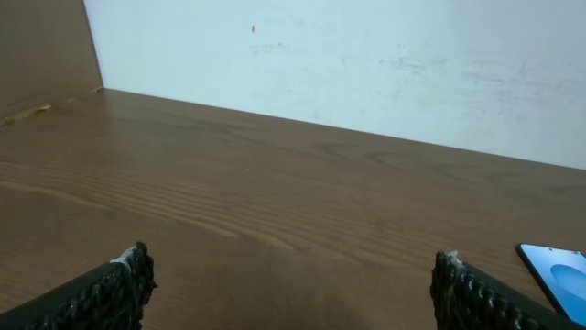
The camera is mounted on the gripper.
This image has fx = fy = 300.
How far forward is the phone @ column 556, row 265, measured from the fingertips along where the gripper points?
About 7.0 inches.
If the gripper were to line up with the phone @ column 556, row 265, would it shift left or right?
Right.
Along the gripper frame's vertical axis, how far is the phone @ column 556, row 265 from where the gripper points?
6.9 inches down.
